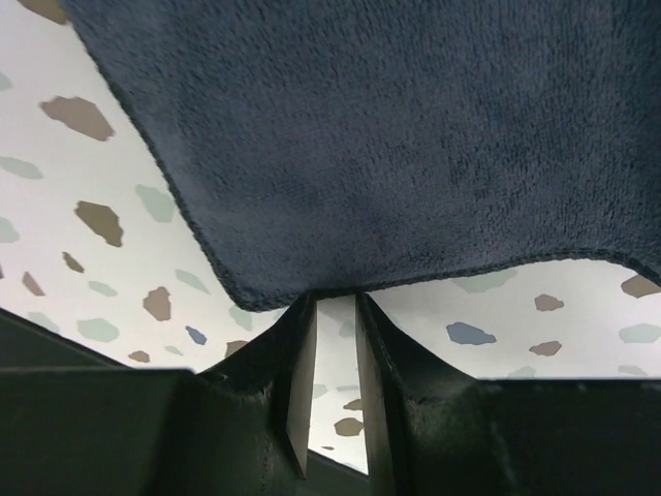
### Can you tell how far the point at 423,252 is from the camera? Roughly is fine.
5 inches

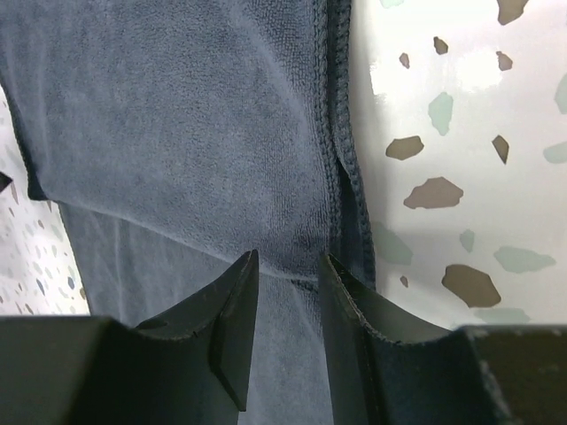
### Can you tell how far the point at 11,235 is from the camera? Roughly is fine.
16 inches

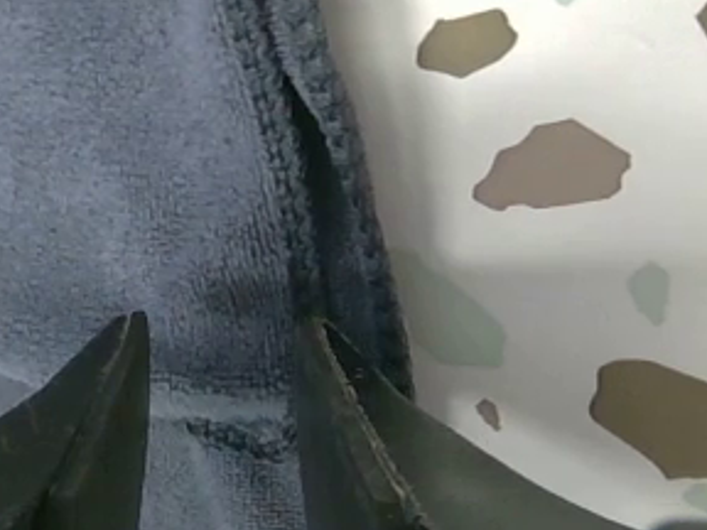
### Can you tell how far the point at 391,332 is from the camera? Roughly is fine.
6 inches

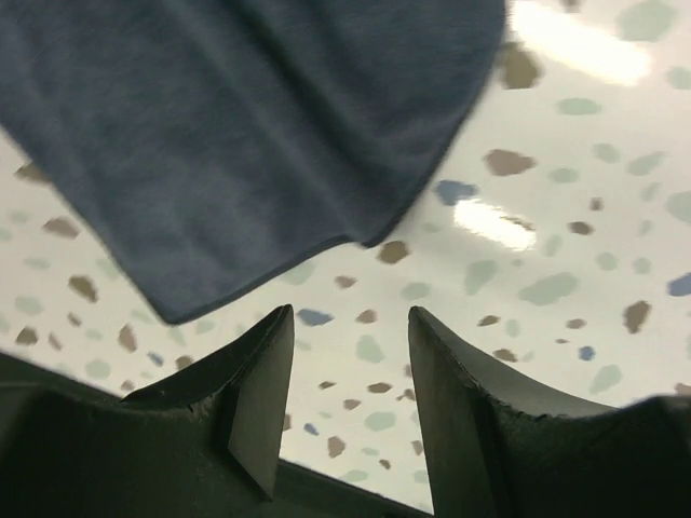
### Can you tell how far the point at 436,424 is from the camera? Roughly is fine.
4 inches

